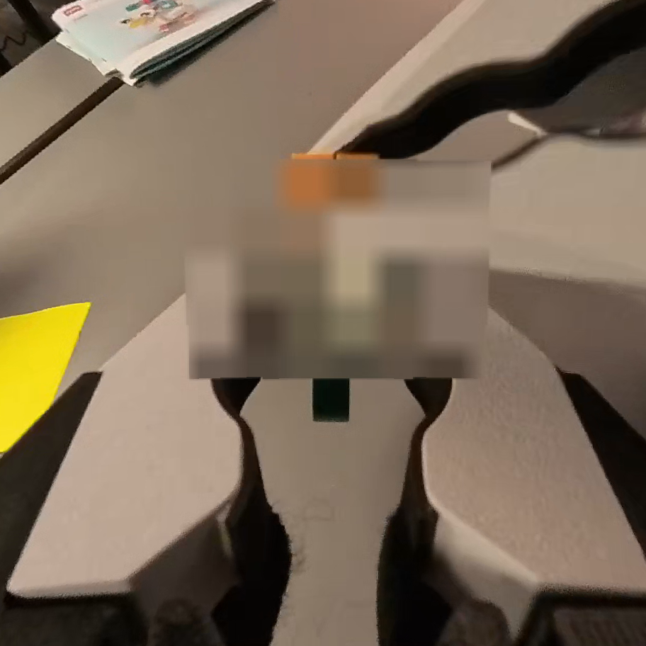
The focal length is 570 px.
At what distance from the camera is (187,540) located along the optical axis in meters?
0.068

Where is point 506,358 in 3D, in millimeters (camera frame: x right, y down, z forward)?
(32, 6, 97)

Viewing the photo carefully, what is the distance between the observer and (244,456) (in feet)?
0.261

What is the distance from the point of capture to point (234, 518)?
0.235ft

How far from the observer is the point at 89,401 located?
8.9cm

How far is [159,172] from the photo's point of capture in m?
0.335

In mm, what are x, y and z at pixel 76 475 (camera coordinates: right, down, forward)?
(-33, 20, 77)

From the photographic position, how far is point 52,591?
0.209 ft

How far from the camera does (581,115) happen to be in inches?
5.10

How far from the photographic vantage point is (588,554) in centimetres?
6.6

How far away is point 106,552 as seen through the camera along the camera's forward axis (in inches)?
2.65
